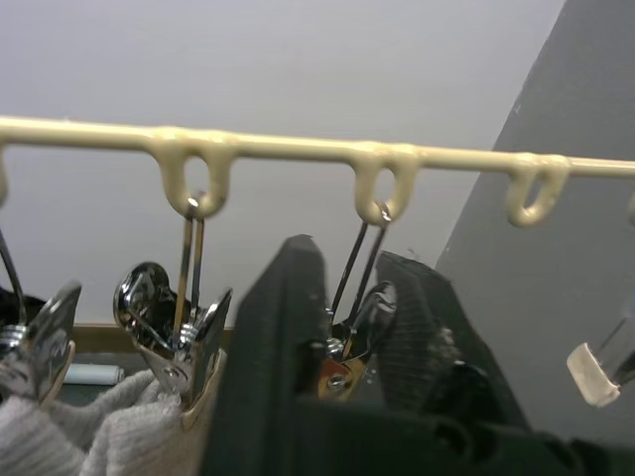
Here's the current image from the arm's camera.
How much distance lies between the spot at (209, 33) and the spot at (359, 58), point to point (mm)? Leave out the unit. 239
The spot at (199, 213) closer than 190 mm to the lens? yes
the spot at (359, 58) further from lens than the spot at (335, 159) yes
